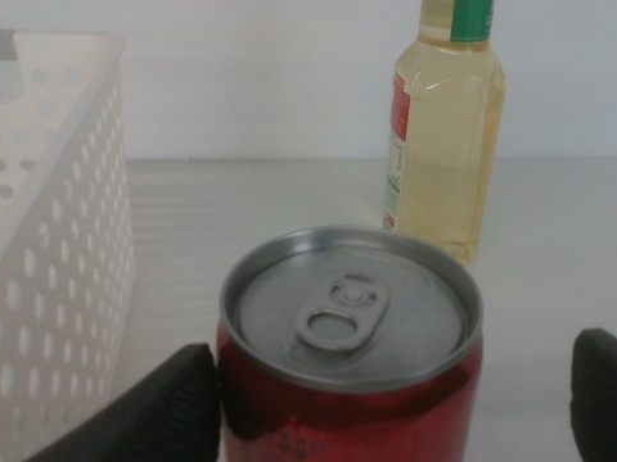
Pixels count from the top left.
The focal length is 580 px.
Input: Judging sizes from this photo as if everything were the same distance away, would you underestimate or overestimate the size of the dustbin near column 45, row 231 relative to the red can near column 351, row 359?
A: overestimate
B: underestimate
Output: B: underestimate
Input: For someone opposite the camera, to bring the dustbin near column 45, row 231 closer to the red can near column 351, row 359, should I say move it to your right or left?
A: right
B: left
Output: B: left
Input: With two side-by-side cameras at this spot, which would have the smaller pixel offset between views: the dustbin near column 45, row 231 or the red can near column 351, row 359?
A: the red can
B: the dustbin
Output: B: the dustbin
Input: If someone pokes the right side of the dustbin near column 45, row 231 from the camera's perspective, does it slide closer or farther with respect to the red can near column 351, row 359?
A: farther
B: closer
Output: A: farther
